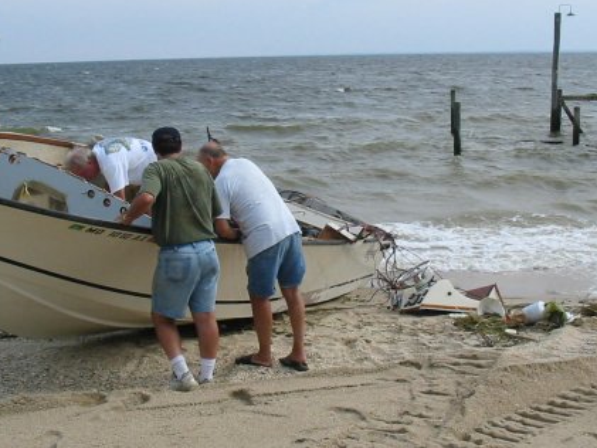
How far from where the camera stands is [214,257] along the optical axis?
18.7ft

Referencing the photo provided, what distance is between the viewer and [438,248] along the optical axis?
12078 mm

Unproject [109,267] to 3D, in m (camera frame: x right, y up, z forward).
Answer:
(-1.39, -0.32, 6.43)

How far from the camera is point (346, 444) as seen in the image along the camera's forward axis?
460 cm

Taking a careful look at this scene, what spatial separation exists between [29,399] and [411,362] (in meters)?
2.53

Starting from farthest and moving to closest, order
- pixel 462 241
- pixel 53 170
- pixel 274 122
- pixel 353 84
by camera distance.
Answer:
pixel 353 84
pixel 274 122
pixel 462 241
pixel 53 170

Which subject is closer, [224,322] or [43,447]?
[43,447]

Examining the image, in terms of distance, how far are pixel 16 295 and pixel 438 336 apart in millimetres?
3371

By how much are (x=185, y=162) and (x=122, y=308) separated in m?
1.62

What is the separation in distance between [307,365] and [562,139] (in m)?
22.8

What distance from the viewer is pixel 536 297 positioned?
9.48 metres

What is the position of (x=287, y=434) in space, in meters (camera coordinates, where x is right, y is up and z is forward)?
(-0.06, -1.15, 4.75)

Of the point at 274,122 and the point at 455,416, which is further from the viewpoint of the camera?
the point at 274,122

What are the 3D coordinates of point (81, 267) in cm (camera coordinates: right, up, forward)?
(-158, -32, 636)

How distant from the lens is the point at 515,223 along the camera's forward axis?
13.8 metres

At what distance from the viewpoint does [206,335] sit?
5.78 m

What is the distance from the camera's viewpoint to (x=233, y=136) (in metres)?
28.5

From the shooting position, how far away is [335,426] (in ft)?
15.9

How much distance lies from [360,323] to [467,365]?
206 centimetres

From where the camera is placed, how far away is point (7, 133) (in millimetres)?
8053

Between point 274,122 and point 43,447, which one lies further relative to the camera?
point 274,122

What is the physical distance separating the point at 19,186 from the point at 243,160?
2203mm

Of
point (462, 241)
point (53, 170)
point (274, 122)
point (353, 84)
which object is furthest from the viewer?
point (353, 84)
